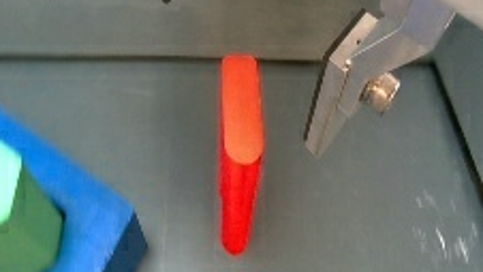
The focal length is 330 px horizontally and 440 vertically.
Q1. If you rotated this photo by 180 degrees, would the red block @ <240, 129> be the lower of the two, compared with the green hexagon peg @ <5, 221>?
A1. yes

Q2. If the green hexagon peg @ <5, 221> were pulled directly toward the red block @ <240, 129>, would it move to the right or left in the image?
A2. right

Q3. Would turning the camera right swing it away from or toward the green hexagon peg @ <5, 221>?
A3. away from

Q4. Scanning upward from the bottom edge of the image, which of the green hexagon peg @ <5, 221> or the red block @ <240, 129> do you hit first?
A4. the green hexagon peg

